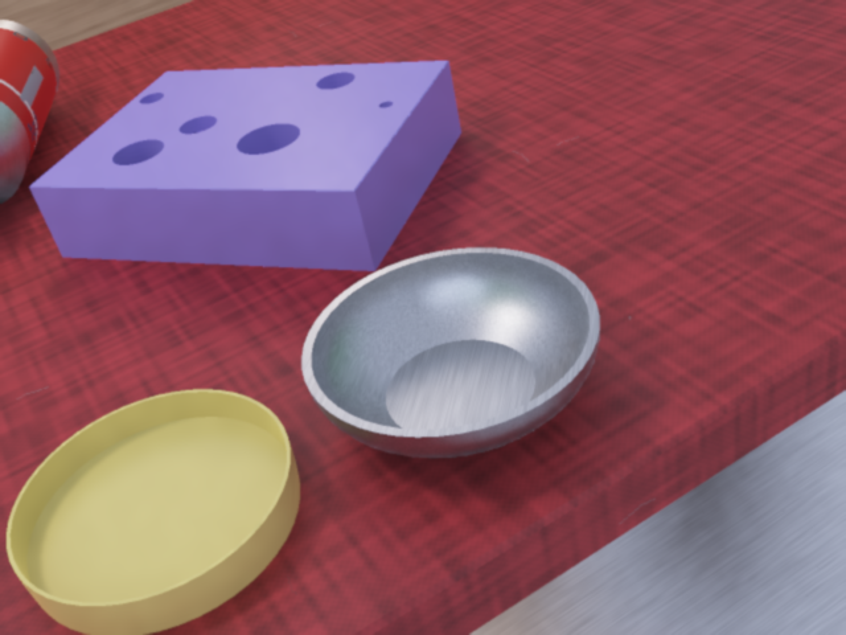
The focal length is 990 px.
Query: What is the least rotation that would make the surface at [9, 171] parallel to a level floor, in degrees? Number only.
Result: 71
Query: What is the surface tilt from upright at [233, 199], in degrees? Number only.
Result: 0
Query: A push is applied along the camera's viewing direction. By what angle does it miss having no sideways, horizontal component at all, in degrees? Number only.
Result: 54
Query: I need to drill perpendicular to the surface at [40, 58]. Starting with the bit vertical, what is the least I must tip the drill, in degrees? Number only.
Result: 72
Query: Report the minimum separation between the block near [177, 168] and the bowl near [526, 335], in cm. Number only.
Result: 4
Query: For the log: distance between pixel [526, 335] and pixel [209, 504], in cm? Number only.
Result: 13
